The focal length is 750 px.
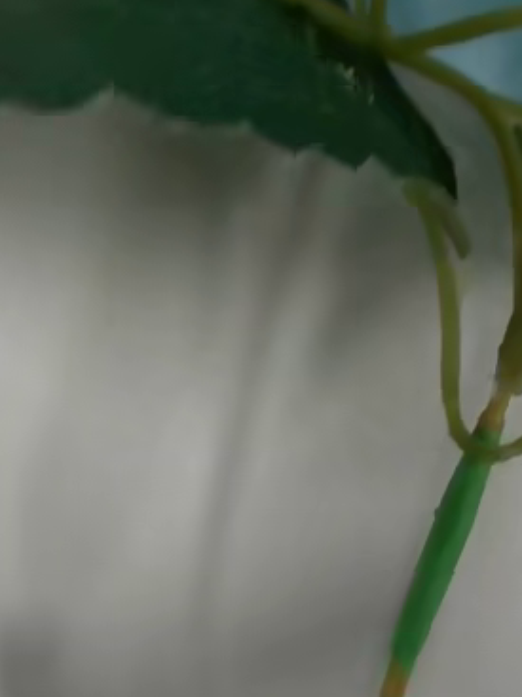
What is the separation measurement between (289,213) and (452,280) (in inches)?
1.13

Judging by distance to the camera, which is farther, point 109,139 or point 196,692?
point 196,692

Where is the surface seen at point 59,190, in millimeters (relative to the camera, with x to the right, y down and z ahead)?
(-29, -23, 110)

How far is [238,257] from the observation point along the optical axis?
115 mm

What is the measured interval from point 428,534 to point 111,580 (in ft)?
0.177

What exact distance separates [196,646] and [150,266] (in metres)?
0.066

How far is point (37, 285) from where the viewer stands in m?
0.113

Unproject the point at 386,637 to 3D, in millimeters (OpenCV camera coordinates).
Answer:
(23, 52, 133)

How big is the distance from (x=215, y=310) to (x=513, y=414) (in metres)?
0.054

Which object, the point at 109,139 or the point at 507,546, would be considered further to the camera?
the point at 507,546

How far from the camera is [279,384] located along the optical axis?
0.120 meters

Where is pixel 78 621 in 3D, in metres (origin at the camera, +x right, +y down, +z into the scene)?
(-0.030, 0.045, 0.127)

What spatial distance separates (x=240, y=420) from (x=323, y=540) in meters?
0.026

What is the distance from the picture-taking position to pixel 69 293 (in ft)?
0.374

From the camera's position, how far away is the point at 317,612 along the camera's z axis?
131 millimetres

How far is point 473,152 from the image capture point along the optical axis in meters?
0.113

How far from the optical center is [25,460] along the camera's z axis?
0.119 m

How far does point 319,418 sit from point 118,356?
0.110ft

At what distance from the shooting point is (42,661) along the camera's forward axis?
0.420ft

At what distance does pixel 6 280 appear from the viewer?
11.3 cm
